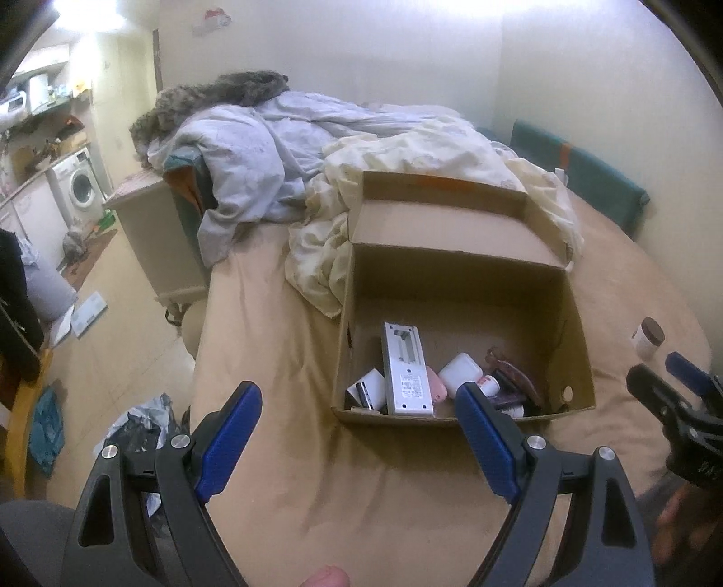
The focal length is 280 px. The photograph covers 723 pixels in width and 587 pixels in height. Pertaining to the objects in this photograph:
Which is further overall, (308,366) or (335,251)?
(335,251)

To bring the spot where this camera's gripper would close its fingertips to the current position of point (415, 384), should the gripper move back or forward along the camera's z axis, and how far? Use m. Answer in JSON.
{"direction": "forward", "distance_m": 0.154}

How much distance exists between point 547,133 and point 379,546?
66.60 inches

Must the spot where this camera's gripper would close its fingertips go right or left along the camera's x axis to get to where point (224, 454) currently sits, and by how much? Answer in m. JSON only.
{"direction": "left", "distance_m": 0.043}

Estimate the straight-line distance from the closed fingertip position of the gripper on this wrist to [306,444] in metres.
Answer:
0.190

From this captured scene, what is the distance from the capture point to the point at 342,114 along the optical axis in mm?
742

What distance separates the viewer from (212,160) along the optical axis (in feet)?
1.320

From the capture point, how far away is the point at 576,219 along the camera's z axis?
0.531 meters

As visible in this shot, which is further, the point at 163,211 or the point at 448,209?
the point at 163,211

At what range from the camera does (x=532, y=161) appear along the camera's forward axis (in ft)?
3.778

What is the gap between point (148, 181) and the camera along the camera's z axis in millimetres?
585

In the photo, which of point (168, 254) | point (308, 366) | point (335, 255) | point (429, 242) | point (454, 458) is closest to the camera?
point (454, 458)

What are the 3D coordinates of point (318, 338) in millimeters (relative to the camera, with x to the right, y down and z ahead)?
(-54, 42, 373)

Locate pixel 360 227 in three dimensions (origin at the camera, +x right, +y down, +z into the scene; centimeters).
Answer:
(0.3, -9.9, 33.8)

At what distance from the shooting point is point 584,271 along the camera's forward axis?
50.0cm

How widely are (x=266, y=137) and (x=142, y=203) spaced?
1.502 feet

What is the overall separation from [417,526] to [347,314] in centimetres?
23.4

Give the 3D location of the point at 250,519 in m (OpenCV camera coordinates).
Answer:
(-0.109, 0.215, 0.206)

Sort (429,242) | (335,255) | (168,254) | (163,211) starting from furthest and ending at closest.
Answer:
1. (168,254)
2. (163,211)
3. (335,255)
4. (429,242)

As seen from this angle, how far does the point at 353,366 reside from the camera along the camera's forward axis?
1.110 ft

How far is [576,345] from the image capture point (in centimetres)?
25.6

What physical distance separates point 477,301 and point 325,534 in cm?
35.2

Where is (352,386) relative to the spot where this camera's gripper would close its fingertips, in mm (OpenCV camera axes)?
(-6, 54, 171)

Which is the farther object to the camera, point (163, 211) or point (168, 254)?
point (168, 254)

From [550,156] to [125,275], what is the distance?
239.3 cm

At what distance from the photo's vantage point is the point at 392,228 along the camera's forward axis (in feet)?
1.107

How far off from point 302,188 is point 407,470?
58.6cm
